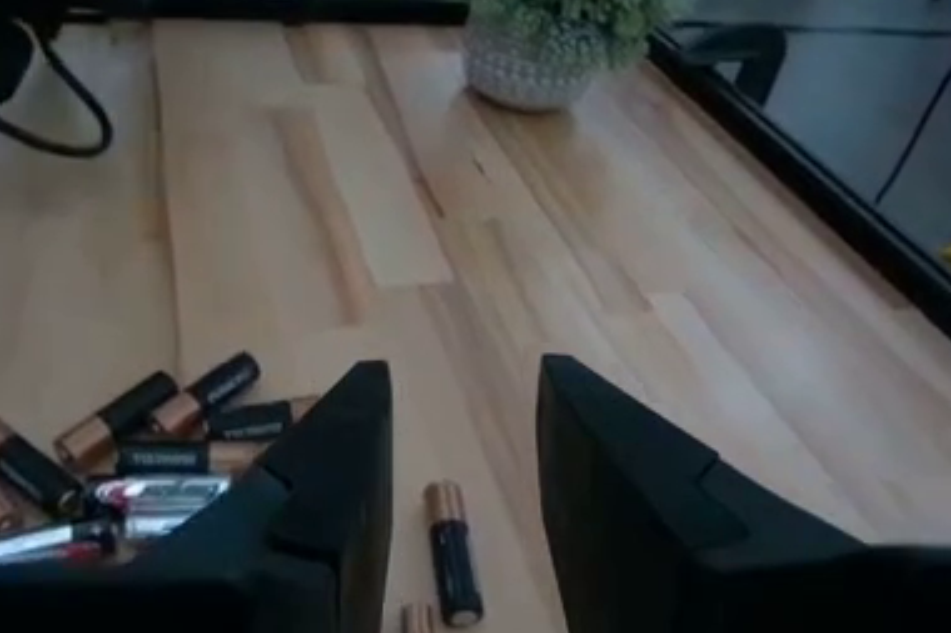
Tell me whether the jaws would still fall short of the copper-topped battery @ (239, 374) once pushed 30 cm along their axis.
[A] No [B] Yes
A
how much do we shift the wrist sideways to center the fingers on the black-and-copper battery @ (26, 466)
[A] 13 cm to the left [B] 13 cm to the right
A
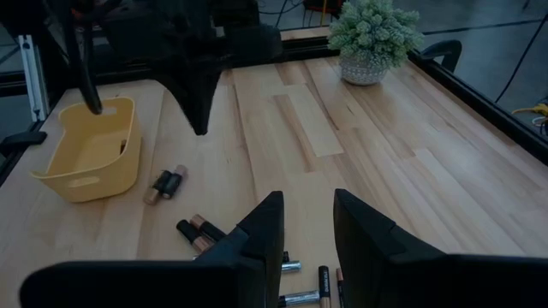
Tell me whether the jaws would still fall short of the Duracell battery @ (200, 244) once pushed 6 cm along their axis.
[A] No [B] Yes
B
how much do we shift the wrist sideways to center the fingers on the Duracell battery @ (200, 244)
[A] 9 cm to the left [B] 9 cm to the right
A
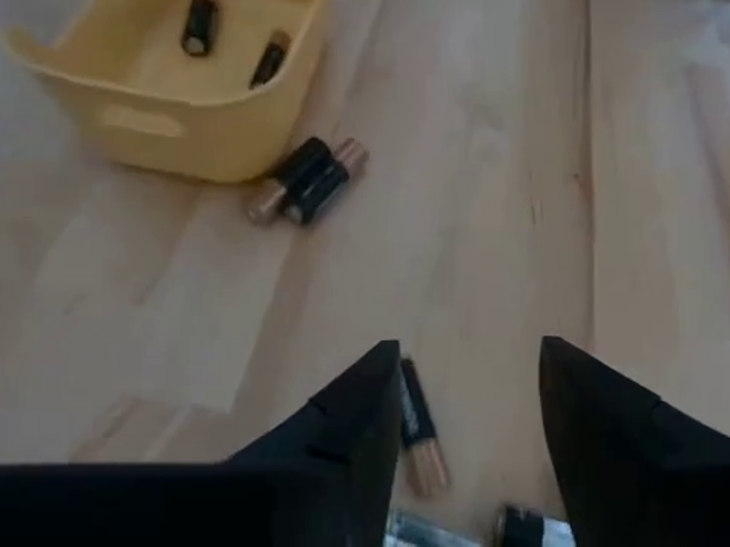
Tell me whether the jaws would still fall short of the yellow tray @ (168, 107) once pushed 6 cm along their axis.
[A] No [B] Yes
B
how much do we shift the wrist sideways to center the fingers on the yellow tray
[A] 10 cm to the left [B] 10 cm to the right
A
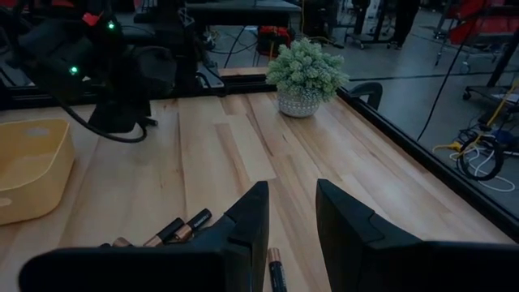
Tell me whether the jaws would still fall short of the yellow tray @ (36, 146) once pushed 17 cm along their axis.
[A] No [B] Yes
B
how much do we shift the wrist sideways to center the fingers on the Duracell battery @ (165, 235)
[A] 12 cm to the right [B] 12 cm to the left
B
